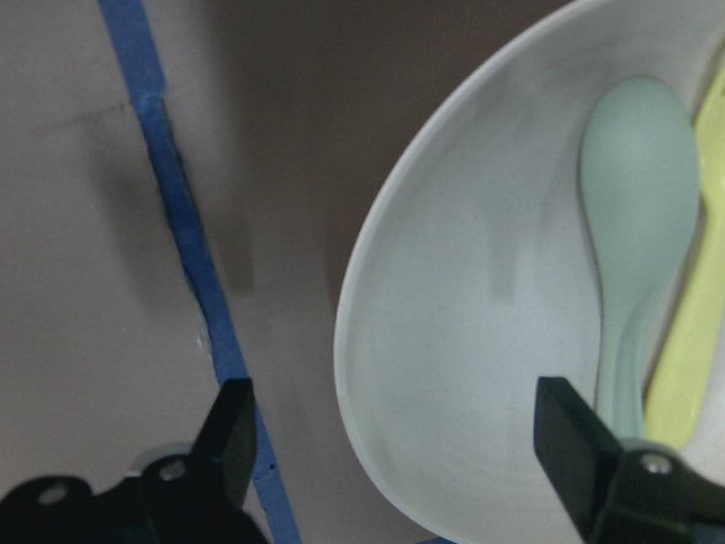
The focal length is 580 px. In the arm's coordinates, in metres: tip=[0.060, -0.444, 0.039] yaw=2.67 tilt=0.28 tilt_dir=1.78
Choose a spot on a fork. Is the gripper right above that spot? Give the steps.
Fork: pixel (677, 390)
Spot straight below the gripper: (374, 342)
Gap right in the picture ~ 0.109 m
Gap up in the picture ~ -0.030 m
Picture right, in the arm's axes = (cos(yaw), sin(yaw)) = (cos(2.67), sin(2.67)) = (-0.891, 0.454)
Picture up, in the arm's axes = (-sin(yaw), cos(yaw)) = (-0.454, -0.891)
Move = gap right * picture right + gap up * picture up = 0.109 * (-0.891, 0.454) + (-0.030) * (-0.454, -0.891) = (-0.083, 0.076) m
Goal = tip + move = (0.060, -0.444) + (-0.083, 0.076) = (-0.023, -0.368) m
Length of the move = sqrt((-0.083)**2 + 0.076**2) = 0.113 m
Lined up (within 0.02 m)? 0.113 >= 0.02, so no
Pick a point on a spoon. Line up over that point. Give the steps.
Spoon: pixel (638, 156)
Spot straight below the gripper: (374, 342)
Gap right in the picture ~ 0.079 m
Gap up in the picture ~ 0.057 m
Picture right, in the arm's axes = (cos(yaw), sin(yaw)) = (cos(2.67), sin(2.67)) = (-0.891, 0.454)
Picture up, in the arm's axes = (-sin(yaw), cos(yaw)) = (-0.454, -0.891)
Move = gap right * picture right + gap up * picture up = 0.079 * (-0.891, 0.454) + 0.057 * (-0.454, -0.891) = (-0.096, -0.015) m
Goal = tip + move = (0.060, -0.444) + (-0.096, -0.015) = (-0.036, -0.459) m
Length of the move = sqrt((-0.096)**2 + (-0.015)**2) = 0.097 m
Lined up before moving (within 0.02 m)? 0.097 >= 0.02, so no
